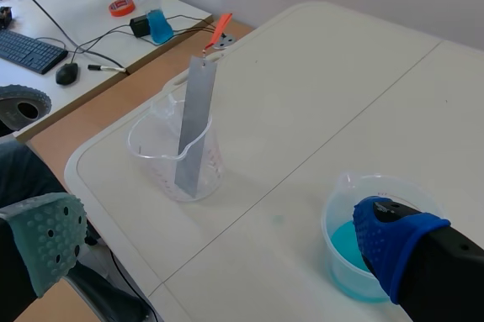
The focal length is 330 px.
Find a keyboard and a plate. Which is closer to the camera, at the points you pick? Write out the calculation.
Keyboard: pixel (23, 50), depth ≈ 111.3 cm
Plate: pixel (194, 126), depth ≈ 36.6 cm
Depths: 36.6 < 111.3
Answer: plate
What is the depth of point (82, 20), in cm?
119.3
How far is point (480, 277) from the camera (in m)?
0.07
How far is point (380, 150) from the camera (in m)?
0.40
